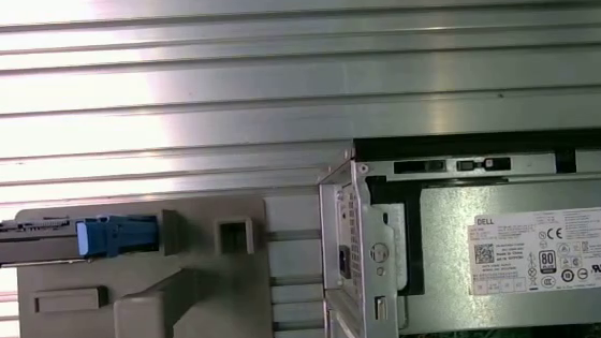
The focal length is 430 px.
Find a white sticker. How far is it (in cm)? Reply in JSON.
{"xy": [548, 250], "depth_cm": 22.3}
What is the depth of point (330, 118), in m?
0.38
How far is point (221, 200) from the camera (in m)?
0.37
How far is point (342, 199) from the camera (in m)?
0.34
